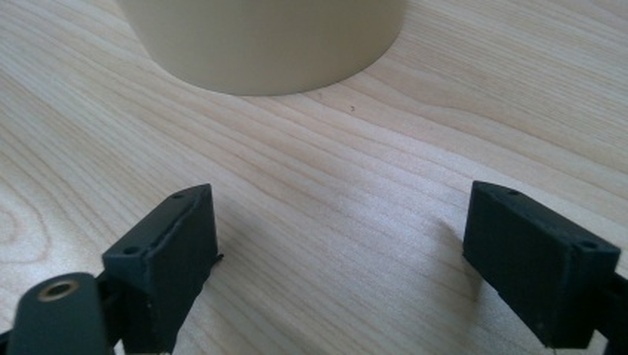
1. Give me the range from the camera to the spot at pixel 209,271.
From the viewpoint of this photo, the spot at pixel 209,271 is 0.096 meters away.
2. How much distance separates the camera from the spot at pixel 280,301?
The spot at pixel 280,301 lies at roughly 0.095 meters from the camera.
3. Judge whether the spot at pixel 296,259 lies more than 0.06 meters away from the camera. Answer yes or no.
yes
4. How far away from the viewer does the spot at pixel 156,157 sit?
The spot at pixel 156,157 is at a depth of 0.119 meters.
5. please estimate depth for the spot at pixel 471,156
From the lens, the spot at pixel 471,156 is about 0.119 meters away.
